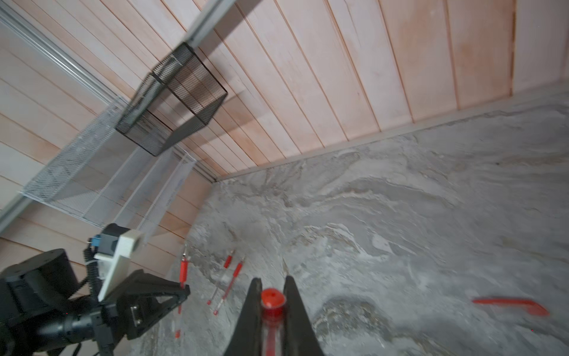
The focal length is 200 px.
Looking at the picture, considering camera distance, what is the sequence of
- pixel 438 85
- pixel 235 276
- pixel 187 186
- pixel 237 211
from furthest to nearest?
pixel 187 186
pixel 237 211
pixel 235 276
pixel 438 85

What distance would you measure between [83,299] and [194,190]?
2.017ft

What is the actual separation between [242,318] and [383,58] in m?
0.440

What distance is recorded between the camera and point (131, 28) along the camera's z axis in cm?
49.3

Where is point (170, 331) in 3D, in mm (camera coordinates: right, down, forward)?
(-290, 410, 559)

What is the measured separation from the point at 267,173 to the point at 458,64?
520 mm

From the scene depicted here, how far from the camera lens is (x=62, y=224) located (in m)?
0.587

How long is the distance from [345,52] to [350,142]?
19.7 cm

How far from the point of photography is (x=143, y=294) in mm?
270

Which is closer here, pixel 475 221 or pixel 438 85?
pixel 475 221

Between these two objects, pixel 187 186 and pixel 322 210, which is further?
pixel 187 186

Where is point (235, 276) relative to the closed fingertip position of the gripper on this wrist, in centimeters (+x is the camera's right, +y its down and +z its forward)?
(-9.6, 18.4, 40.1)

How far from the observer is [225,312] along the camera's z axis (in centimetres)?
46.6

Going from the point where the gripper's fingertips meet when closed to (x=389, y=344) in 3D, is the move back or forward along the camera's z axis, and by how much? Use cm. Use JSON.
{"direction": "forward", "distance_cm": 15.9}

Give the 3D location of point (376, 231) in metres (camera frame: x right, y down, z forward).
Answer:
(0.179, 0.090, 0.342)

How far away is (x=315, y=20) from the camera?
0.361 metres

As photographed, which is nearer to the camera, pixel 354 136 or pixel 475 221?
pixel 475 221

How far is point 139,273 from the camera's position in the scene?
0.288m

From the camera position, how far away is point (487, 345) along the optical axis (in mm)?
206

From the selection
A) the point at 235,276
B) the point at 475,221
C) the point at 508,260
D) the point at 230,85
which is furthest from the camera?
the point at 230,85

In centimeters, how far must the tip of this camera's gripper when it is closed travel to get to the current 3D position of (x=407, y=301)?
27.1

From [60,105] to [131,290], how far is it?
0.693 m

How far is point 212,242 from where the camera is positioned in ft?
2.218

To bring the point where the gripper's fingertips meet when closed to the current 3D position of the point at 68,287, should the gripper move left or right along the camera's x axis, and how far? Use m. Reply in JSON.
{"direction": "left", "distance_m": 0.275}

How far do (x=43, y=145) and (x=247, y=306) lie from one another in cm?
84.6

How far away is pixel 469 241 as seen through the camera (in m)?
0.258

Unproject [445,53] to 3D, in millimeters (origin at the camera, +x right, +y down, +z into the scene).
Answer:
(282, -186, 323)
